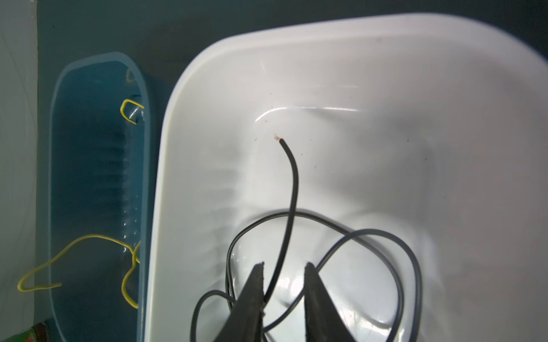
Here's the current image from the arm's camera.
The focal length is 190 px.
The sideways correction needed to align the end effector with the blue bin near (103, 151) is 20cm left.
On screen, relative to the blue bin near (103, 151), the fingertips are lower.
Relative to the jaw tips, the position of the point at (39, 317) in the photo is lower.
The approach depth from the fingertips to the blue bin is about 14cm.
